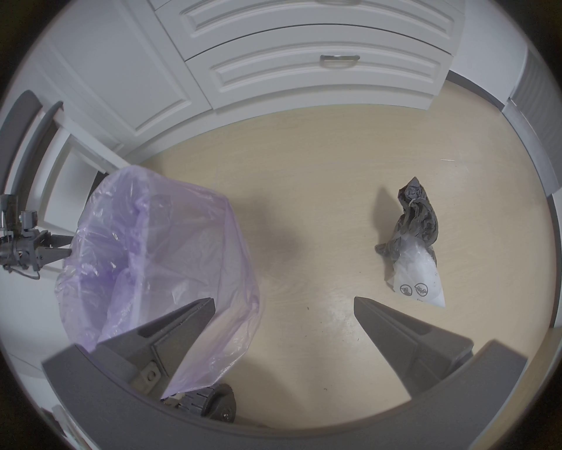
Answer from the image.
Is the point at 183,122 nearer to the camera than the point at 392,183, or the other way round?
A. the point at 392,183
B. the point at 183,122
A
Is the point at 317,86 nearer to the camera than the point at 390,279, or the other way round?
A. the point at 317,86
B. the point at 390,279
B
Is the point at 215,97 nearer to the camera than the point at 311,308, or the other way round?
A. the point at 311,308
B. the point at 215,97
A
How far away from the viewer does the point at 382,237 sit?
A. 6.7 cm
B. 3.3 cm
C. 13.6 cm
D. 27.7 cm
D
